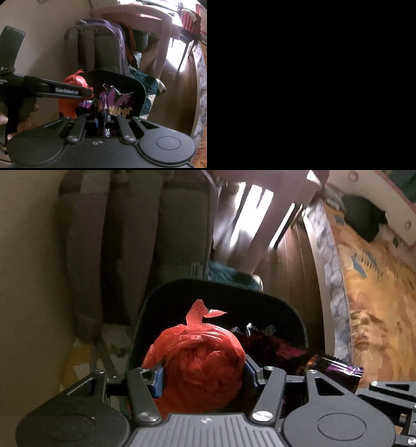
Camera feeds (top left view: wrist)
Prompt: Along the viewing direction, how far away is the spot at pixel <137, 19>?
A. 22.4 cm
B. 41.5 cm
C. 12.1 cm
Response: B

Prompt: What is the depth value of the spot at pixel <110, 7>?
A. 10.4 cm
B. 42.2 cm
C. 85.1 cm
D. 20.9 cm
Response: B

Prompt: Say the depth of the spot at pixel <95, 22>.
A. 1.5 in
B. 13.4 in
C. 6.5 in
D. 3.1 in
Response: B

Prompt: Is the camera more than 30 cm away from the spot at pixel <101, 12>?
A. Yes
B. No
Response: A

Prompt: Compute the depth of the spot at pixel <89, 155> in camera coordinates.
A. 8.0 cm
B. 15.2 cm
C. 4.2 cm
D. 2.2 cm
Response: C

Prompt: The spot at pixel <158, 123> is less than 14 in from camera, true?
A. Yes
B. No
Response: B

